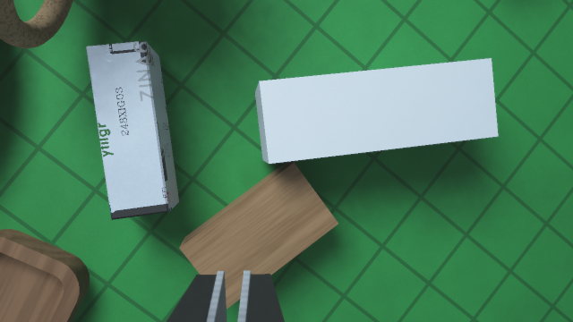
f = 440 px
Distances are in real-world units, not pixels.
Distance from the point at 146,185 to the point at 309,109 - 7.5 centimetres
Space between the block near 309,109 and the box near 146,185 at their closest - 4.4 centimetres
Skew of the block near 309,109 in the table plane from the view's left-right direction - 7°
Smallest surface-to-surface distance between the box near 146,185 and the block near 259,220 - 1.6 centimetres
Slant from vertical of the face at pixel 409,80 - 90°
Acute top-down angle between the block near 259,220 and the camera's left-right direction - 36°
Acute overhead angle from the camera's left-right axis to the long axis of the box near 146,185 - 83°
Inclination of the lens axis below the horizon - 83°
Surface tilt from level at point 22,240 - 89°
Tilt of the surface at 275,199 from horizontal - 0°
